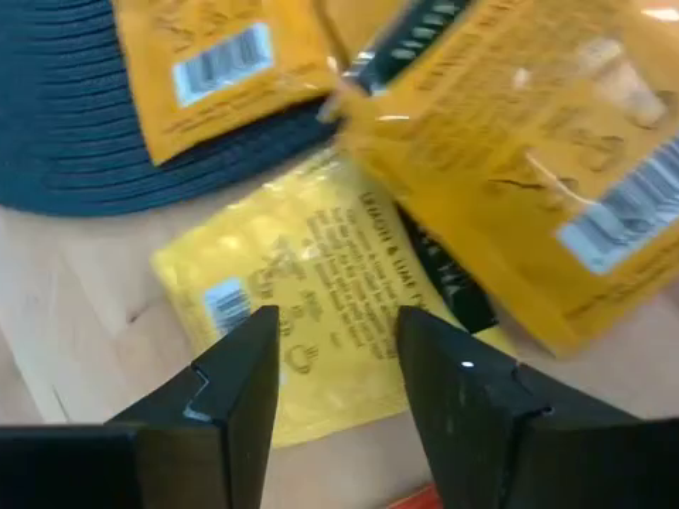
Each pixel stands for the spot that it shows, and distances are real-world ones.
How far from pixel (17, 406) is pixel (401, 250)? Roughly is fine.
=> Approx. 15 cm
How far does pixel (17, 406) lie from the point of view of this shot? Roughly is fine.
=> Approx. 16 cm
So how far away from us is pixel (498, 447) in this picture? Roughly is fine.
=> Approx. 7 cm
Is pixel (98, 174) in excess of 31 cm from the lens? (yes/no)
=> No
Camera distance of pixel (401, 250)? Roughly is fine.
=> Approx. 11 cm
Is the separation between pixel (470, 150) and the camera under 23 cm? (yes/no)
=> Yes
